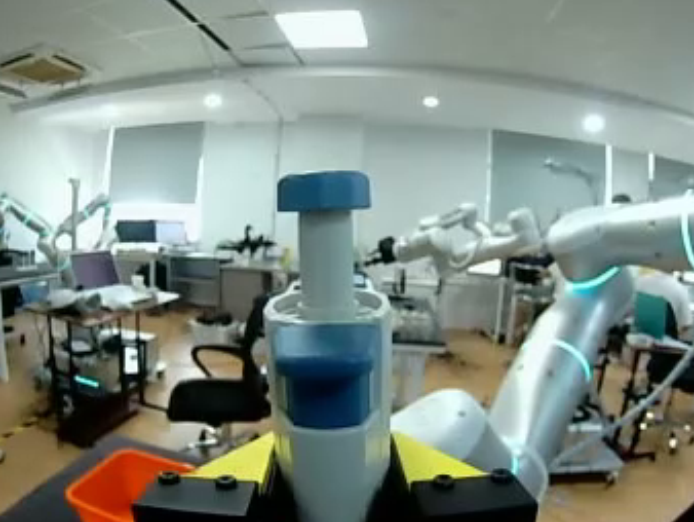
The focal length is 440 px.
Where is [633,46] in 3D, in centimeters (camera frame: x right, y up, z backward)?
(201.9, 151.7, -230.4)

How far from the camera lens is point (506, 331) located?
185.70 inches

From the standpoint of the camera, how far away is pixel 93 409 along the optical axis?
209.8 centimetres

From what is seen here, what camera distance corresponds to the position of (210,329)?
3.61m

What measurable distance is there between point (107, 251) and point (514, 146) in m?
4.55

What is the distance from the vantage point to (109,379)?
7.767 feet

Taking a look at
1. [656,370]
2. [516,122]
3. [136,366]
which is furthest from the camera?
[516,122]

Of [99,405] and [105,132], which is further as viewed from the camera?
[105,132]

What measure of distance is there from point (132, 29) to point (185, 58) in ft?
2.46

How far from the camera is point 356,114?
4875 millimetres

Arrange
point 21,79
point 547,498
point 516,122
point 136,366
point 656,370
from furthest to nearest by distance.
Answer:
point 516,122 → point 21,79 → point 136,366 → point 656,370 → point 547,498

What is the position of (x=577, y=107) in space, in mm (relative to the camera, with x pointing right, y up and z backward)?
(2240, 1489, -3620)

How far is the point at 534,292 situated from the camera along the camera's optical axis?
379.8 cm

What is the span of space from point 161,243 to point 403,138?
3234 millimetres

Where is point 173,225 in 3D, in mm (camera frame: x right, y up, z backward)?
(-2140, 455, -5095)

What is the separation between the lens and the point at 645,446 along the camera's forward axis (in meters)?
2.08

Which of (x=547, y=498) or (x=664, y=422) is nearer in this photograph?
(x=547, y=498)

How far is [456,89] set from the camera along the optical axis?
3.71 metres

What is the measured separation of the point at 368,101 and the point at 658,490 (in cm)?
420.1

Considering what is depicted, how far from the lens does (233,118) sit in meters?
5.02

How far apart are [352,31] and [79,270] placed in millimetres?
2355

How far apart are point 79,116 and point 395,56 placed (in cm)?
387.1

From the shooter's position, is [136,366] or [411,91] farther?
[411,91]
